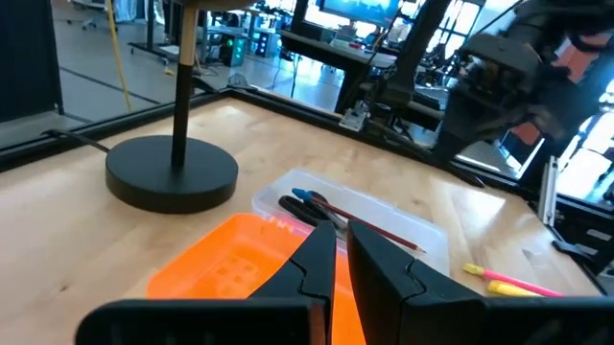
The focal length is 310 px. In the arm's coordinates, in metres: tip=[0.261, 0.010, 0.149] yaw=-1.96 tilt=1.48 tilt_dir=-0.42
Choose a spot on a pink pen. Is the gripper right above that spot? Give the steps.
Pink pen: pixel (470, 267)
Where the gripper would land: below the image
Gap right in the image ≈ 0.241 m
Gap up in the image ≈ 0.207 m
Image right, in the arm's axes = (cos(yaw), sin(yaw)) = (cos(-1.96), sin(-1.96)) = (-0.379, -0.925)
Image up, in the arm's axes = (-sin(yaw), cos(yaw)) = (0.925, -0.379)
Move = gap right × image right + gap up × image up = 0.241 × (-0.379, -0.925) + 0.207 × (0.925, -0.379) = (0.100, -0.301) m
Target = tip + move = (0.261, 0.010) + (0.100, -0.301) = (0.361, -0.291) m
Length of the move = √(0.100² + (-0.301)²) = 0.317 m
Lined up (within 0.02 m)? 0.317 ≥ 0.02, so no
